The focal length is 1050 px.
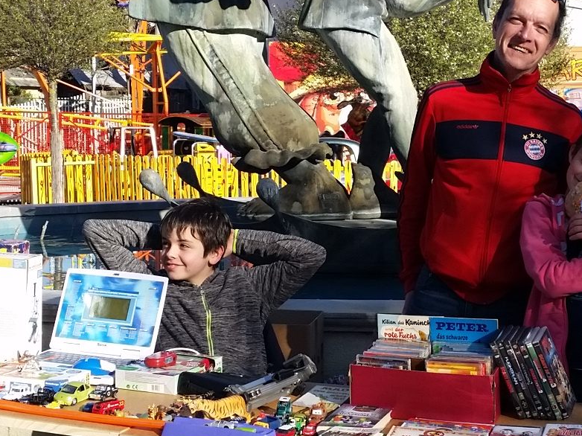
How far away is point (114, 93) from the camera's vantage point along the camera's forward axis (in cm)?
4277

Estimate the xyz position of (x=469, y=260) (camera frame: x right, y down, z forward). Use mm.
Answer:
(575, 137, 3326)

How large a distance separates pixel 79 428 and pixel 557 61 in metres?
23.8

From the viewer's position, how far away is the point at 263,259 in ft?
12.7

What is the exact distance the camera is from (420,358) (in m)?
2.96

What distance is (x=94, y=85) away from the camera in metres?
34.0

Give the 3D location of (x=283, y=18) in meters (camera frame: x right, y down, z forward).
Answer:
(-0.17, -5.34, 28.36)

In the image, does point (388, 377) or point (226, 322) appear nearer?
point (388, 377)

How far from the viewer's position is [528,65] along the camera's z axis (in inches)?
126

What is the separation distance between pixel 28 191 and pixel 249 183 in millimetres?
3666

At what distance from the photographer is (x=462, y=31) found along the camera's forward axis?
23.7m

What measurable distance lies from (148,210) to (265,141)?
460 centimetres

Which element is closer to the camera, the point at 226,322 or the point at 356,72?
the point at 226,322

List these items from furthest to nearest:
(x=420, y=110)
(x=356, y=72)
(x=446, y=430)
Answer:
(x=356, y=72)
(x=420, y=110)
(x=446, y=430)

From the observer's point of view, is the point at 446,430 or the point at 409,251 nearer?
the point at 446,430

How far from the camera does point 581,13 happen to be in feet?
87.8

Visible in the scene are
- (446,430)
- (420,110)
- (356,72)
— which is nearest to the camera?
(446,430)

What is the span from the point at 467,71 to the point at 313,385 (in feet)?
69.7

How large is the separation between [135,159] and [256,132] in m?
10.1

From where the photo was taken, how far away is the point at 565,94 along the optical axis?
27523 mm

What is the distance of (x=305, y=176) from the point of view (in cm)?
693

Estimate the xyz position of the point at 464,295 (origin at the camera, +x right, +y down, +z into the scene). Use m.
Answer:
(0.57, 0.26, 3.41)

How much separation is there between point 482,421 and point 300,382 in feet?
2.21
